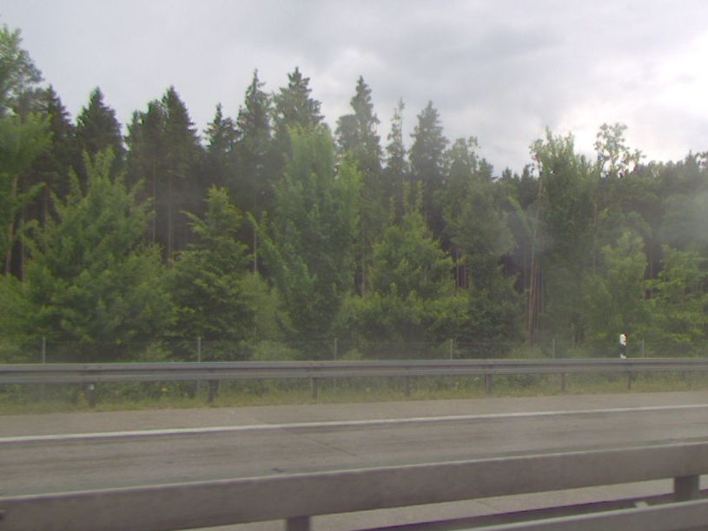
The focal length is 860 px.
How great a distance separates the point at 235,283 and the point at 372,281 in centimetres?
365

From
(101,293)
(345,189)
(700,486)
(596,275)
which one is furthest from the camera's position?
(596,275)

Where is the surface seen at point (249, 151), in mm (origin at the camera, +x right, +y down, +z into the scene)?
(-8916, -9462, 76738)

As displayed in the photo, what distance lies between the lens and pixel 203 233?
63.3ft

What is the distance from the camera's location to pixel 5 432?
11.5 meters

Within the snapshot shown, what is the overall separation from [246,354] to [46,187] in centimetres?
530

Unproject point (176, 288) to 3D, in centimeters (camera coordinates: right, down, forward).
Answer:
(-379, 48, 1906)

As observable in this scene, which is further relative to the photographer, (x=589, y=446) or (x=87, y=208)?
(x=87, y=208)

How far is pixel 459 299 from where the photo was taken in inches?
861

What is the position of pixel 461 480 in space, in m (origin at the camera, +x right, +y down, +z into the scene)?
(0.43, 0.82, 3.33)

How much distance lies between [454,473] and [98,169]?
52.1 ft

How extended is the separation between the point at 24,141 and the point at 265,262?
5.68m

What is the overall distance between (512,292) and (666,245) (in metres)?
6.56

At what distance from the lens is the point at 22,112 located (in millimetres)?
17013

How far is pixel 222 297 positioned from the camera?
61.9 feet

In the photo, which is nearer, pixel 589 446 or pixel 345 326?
pixel 589 446

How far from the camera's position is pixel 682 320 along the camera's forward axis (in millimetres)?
25030

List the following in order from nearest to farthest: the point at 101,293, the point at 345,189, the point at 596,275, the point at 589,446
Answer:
the point at 589,446 → the point at 101,293 → the point at 345,189 → the point at 596,275

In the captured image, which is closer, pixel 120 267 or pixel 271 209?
pixel 120 267

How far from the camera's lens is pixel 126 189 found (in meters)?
18.4

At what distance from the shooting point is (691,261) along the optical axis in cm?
2567

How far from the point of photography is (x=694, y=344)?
25545 mm

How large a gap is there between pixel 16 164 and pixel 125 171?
80.5 inches
